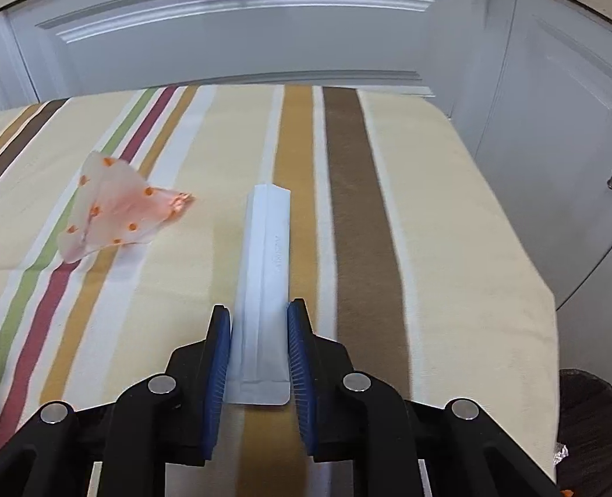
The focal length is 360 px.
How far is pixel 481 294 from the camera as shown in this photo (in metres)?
0.152

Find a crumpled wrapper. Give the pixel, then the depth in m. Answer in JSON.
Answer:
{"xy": [119, 215], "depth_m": 0.145}

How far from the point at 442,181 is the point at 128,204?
0.573 ft

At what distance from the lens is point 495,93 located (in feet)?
1.686

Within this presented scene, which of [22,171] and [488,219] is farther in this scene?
[22,171]

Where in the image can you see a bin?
[602, 454]

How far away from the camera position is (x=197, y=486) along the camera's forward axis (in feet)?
0.324

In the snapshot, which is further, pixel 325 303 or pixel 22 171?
pixel 22 171

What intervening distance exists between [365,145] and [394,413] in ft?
0.608

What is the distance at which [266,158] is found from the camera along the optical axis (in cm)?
21.2

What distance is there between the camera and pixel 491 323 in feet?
0.468

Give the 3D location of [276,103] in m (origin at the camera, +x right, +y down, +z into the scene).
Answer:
(-0.020, -0.111, 0.258)

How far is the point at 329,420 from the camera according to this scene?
73 millimetres

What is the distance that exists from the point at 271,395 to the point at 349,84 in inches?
21.74

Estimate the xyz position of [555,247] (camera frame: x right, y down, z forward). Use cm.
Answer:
(37.2, 0.4, 43.6)

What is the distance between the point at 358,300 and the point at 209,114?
0.595ft

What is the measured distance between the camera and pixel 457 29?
0.483m

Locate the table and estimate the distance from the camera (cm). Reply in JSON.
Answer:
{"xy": [457, 244], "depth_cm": 17.1}

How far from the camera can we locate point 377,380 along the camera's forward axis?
8.2 centimetres

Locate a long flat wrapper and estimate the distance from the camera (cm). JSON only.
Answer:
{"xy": [266, 279], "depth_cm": 12.9}

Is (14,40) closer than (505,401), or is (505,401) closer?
(505,401)
